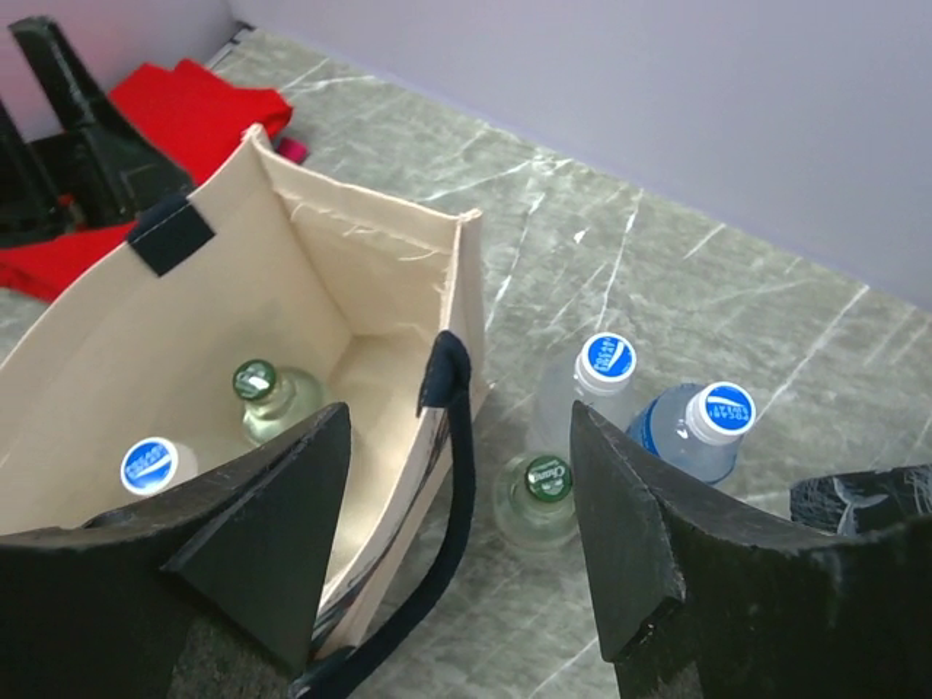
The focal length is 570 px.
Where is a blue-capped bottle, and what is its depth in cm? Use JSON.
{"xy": [693, 425], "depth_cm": 31.2}
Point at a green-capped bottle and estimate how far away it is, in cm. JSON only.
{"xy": [532, 498], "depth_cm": 32.7}
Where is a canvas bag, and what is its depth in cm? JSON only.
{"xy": [286, 265], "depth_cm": 38.6}
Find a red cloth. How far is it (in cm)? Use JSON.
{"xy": [195, 117], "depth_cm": 60.2}
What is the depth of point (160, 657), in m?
0.07
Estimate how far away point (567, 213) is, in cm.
60.4
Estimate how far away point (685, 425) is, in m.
0.33
